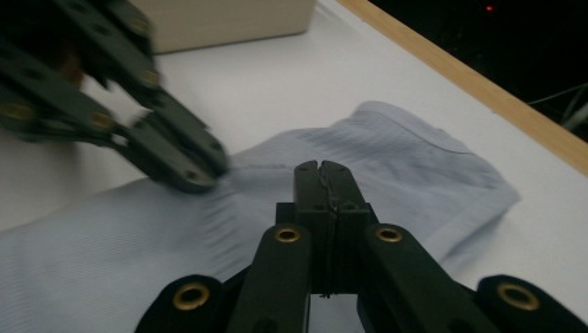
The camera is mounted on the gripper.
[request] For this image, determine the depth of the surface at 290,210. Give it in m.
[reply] 0.084 m.
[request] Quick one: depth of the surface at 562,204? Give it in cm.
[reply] 23.2 cm.
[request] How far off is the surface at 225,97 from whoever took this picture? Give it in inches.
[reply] 9.9 in.
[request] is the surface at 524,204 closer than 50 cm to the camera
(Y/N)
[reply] Y.
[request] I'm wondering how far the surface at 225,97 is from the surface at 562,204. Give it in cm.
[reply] 28.0 cm.
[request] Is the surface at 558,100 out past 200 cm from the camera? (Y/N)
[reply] N.
